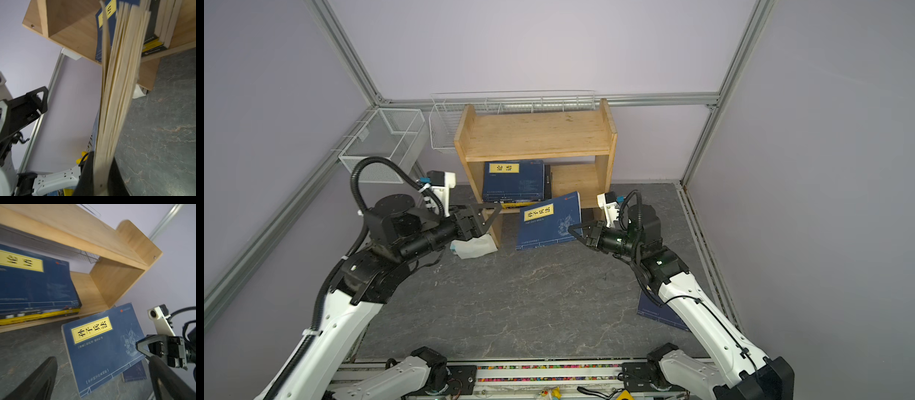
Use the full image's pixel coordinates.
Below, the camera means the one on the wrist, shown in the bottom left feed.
The yellow label at <92, 330>: how wide?
(A) 5 cm
(B) 16 cm
(C) 9 cm
(D) 3 cm
Answer: D
Report the longest visible dimension of the yellow label at <92, 330>.
(A) 15 cm
(B) 25 cm
(C) 5 cm
(D) 9 cm
Answer: D
distance from camera to the yellow label at <92, 330>?
(A) 14 cm
(B) 24 cm
Answer: B
